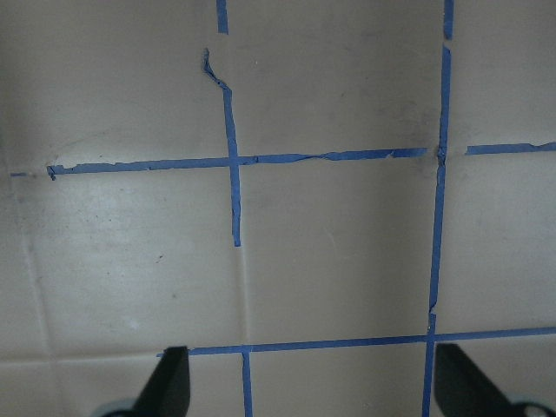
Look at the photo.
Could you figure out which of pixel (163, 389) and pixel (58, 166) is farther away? Pixel (58, 166)
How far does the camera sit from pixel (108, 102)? 17.1 in
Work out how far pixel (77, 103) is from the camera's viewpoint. 17.0 in
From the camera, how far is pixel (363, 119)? 17.6 in
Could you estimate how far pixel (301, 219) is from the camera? 18.6 in
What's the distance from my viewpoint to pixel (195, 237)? 18.6 in
